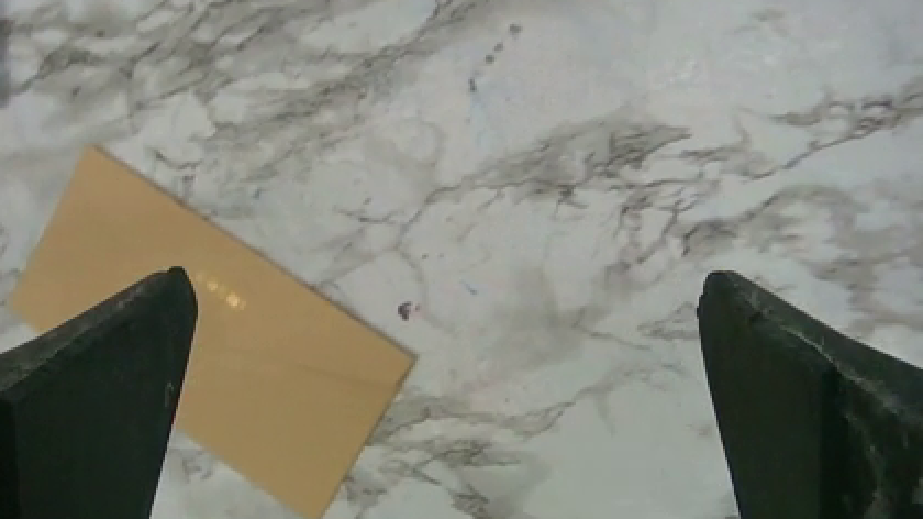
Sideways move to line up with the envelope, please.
left by 0.093m

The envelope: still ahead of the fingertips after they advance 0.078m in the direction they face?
yes

